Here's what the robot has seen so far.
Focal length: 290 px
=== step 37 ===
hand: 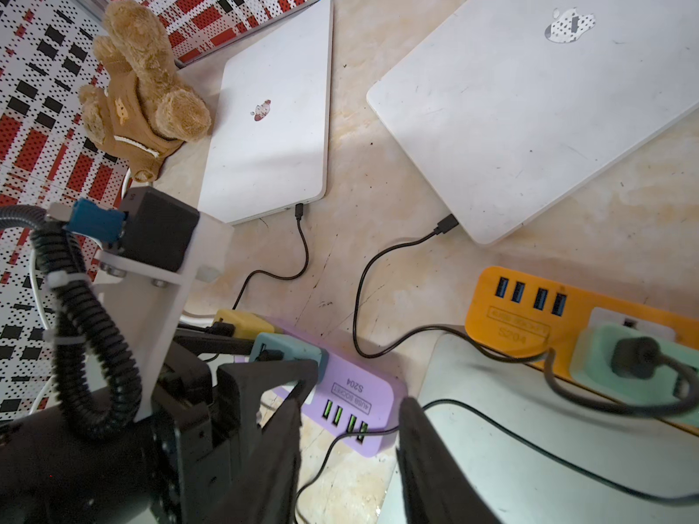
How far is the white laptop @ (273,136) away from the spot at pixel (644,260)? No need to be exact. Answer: About 15 inches
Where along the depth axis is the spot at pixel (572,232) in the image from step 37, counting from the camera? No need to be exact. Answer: About 8 inches
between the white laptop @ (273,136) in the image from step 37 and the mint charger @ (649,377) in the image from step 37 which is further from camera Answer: The white laptop
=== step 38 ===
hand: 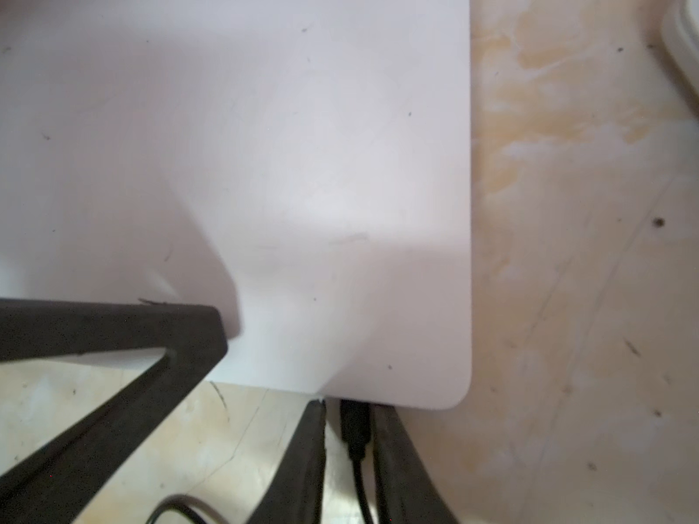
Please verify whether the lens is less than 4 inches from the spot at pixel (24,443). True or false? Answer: False
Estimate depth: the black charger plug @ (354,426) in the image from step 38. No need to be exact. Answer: About 4 inches
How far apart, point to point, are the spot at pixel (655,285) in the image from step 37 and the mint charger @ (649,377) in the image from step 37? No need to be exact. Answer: About 4 inches
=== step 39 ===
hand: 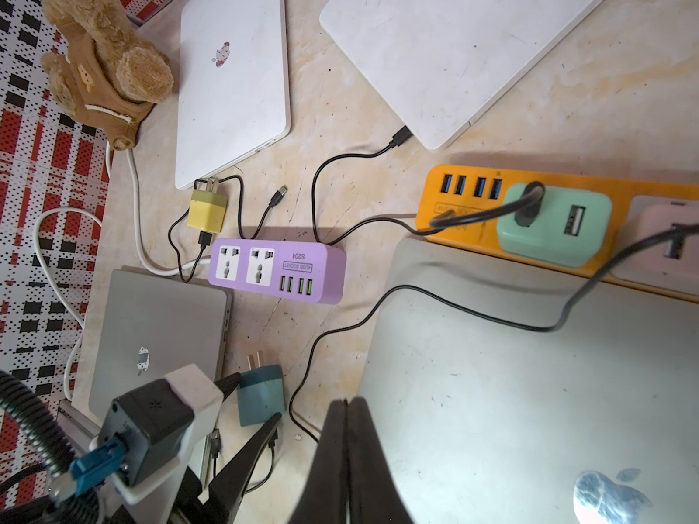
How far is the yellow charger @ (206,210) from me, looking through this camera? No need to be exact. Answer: About 14 inches
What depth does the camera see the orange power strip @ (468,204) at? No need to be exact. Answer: About 8 inches
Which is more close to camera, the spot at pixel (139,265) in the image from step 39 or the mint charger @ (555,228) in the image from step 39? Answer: The mint charger @ (555,228) in the image from step 39
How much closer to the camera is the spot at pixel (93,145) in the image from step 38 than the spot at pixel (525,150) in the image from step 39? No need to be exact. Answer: 4 inches
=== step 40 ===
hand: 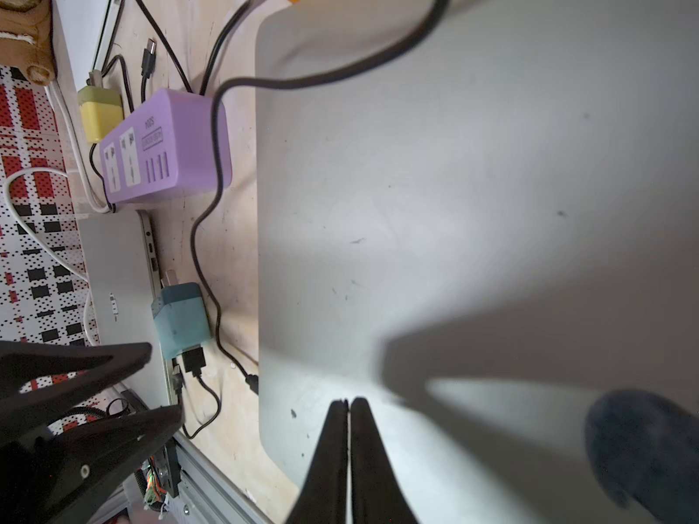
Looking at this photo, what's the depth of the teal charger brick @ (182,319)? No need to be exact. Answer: About 8 inches
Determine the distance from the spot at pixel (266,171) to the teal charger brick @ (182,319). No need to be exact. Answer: About 6 inches
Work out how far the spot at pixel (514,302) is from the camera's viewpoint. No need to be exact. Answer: About 3 inches
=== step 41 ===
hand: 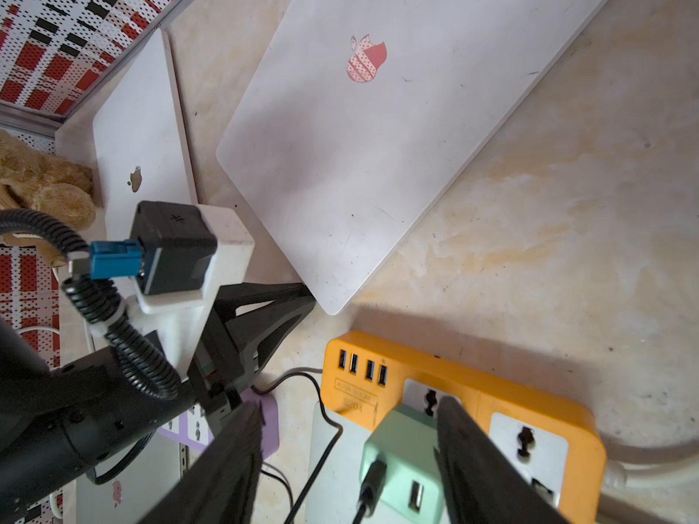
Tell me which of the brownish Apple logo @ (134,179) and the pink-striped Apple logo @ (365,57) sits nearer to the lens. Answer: The pink-striped Apple logo
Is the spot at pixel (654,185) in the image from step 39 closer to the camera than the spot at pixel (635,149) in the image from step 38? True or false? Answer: False
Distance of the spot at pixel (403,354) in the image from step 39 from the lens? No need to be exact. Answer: About 9 inches
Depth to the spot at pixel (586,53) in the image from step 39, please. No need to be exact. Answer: About 8 inches
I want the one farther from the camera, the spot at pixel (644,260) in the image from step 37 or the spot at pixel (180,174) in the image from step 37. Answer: The spot at pixel (180,174) in the image from step 37
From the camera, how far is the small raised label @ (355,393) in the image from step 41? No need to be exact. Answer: About 8 inches
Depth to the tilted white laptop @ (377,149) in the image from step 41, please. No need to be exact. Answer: About 8 inches
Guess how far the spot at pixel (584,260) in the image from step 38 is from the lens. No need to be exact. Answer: About 4 inches
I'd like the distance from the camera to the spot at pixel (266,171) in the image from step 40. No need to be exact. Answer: About 5 inches
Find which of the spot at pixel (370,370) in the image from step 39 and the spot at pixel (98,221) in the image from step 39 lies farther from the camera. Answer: The spot at pixel (98,221) in the image from step 39
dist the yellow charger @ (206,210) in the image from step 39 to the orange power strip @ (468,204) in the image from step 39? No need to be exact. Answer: About 12 inches
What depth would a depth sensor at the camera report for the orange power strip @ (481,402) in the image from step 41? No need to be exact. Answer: About 6 inches
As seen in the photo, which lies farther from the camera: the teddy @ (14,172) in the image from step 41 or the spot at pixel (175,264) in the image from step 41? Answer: The teddy @ (14,172) in the image from step 41
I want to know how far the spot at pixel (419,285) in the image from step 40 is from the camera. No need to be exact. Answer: About 4 inches
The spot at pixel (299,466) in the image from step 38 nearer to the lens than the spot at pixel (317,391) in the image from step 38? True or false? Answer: True
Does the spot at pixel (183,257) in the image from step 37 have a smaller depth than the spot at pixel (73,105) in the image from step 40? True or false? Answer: True
